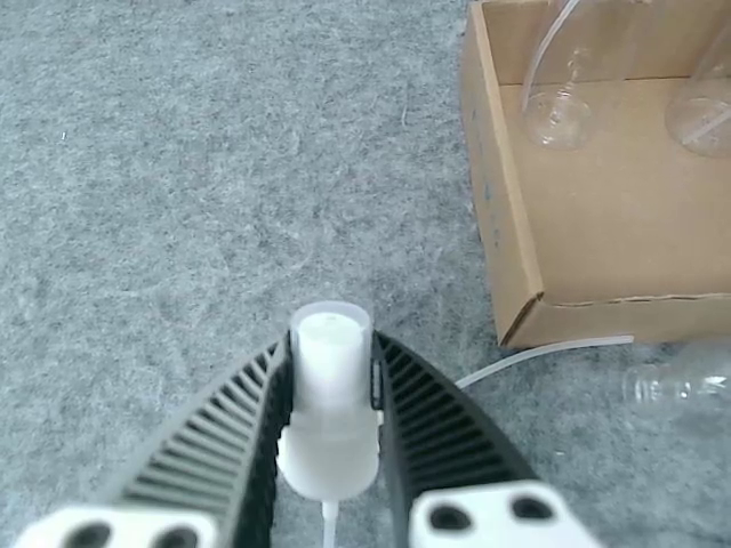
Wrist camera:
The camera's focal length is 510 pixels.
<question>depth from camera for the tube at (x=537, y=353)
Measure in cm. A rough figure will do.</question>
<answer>23 cm from the camera.</answer>
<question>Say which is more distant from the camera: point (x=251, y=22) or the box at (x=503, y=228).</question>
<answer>Point (x=251, y=22) is further away.</answer>
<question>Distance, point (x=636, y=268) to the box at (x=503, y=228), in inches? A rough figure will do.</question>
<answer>About 4 in apart.</answer>
